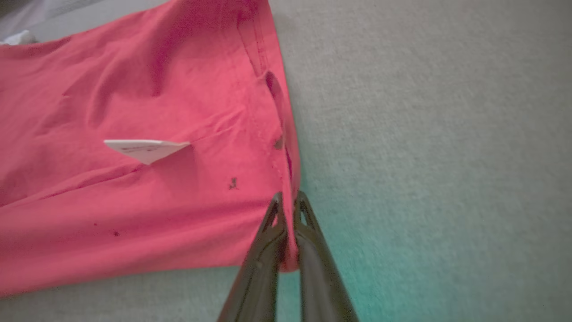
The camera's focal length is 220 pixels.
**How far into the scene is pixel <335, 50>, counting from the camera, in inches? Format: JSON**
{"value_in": 6.6}

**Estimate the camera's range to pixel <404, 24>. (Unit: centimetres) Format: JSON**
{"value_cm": 17.4}

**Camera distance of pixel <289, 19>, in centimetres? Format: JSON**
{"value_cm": 18.8}

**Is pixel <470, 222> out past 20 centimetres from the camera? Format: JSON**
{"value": false}

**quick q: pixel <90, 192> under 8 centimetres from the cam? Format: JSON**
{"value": false}

